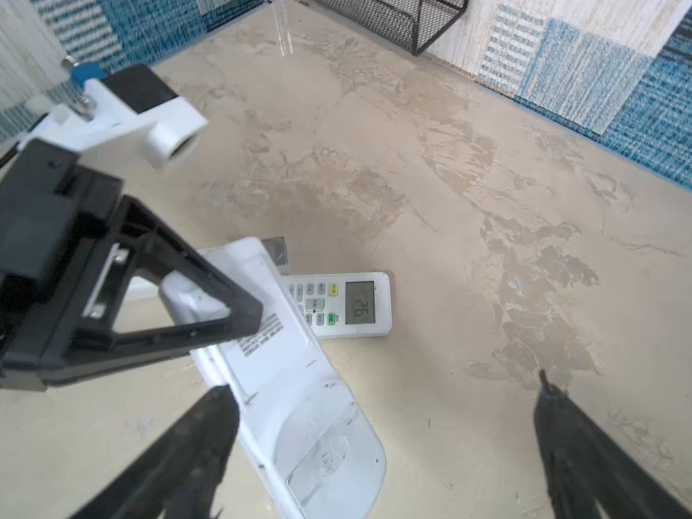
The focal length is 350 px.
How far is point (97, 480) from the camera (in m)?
0.26
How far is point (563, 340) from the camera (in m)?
0.33
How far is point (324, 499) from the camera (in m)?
0.17
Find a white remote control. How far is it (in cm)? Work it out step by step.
Pixel: (345, 308)
Opposite edges: (335, 274), (338, 337)
Size in the image = √((338 − 335)² + (337 − 274)²) = 63 px
Physical size ≈ 5.4 cm
Distance = focal length × physical size / size in the image = 350 × 5.4 / 63 = 30.0 cm
